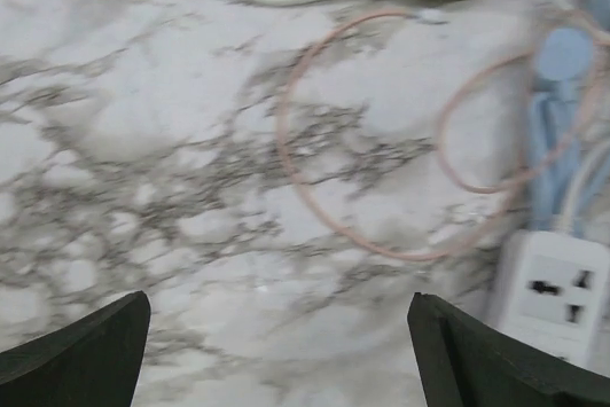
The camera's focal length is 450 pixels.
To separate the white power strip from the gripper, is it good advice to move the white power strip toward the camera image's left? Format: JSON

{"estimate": "no"}

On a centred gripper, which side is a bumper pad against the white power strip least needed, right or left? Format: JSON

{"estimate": "left"}

